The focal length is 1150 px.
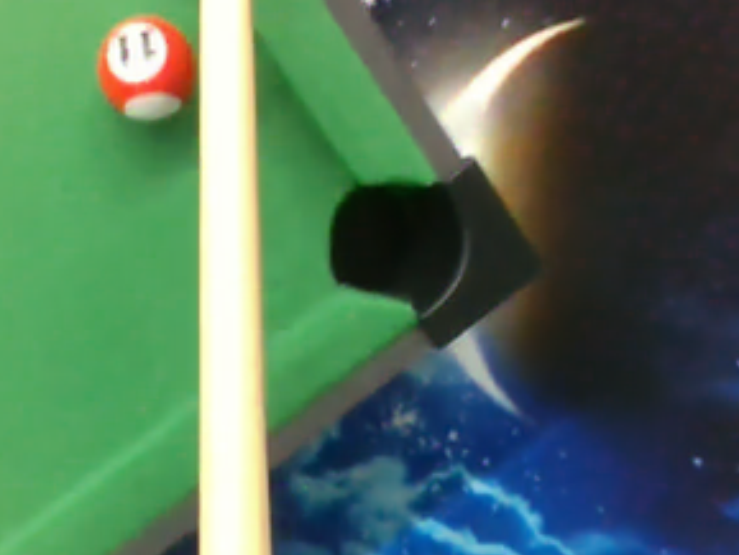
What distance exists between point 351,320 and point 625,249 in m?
0.138

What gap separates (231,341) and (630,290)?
0.260 meters

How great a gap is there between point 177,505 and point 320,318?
63mm

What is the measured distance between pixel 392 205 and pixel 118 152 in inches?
3.15

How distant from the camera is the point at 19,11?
29.1cm

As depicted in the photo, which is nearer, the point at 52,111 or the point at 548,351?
the point at 52,111

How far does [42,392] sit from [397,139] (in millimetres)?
116

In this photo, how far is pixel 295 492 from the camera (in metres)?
0.383

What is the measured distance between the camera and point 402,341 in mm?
315

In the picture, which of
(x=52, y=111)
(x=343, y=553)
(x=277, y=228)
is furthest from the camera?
(x=343, y=553)

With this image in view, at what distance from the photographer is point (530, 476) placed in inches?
16.08

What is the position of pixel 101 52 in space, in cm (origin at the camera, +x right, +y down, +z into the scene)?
(-6.7, -5.6, 28.3)

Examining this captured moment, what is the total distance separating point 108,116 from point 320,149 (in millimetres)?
59

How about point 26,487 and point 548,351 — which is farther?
point 548,351

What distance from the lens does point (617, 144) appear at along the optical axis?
40.7cm

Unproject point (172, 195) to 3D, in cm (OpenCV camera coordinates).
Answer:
(-5.3, -2.2, 30.7)

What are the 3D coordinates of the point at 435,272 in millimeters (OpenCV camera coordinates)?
(18, -1, 323)

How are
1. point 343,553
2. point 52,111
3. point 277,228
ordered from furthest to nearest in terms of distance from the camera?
point 343,553
point 277,228
point 52,111

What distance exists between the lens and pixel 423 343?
0.318 meters

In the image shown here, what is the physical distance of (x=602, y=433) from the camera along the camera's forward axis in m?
0.415

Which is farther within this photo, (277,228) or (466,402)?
(466,402)

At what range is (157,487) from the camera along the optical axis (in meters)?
0.300

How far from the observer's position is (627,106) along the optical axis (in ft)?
1.336
